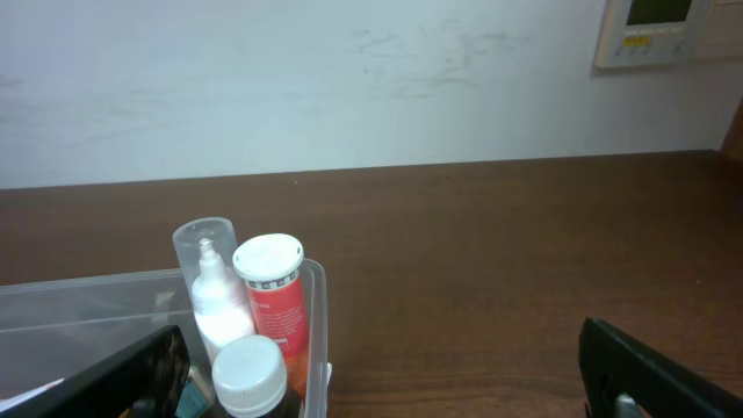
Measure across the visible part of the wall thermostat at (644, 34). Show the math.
Actual size ≈ 13.6 cm
Edges: (601, 34), (697, 34)
Size in pixels = 697 - 601 = 96 px
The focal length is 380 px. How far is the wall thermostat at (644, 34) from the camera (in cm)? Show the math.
Distance from the camera = focal length * actual size / size in pixels = 380 * 13.6 / 96 = 53.8 cm
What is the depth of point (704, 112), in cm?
60.0
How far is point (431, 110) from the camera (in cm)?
59.5
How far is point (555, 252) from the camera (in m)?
0.406
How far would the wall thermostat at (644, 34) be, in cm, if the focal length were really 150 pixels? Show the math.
Distance from the camera = focal length * actual size / size in pixels = 150 * 13.6 / 96 = 21.2 cm
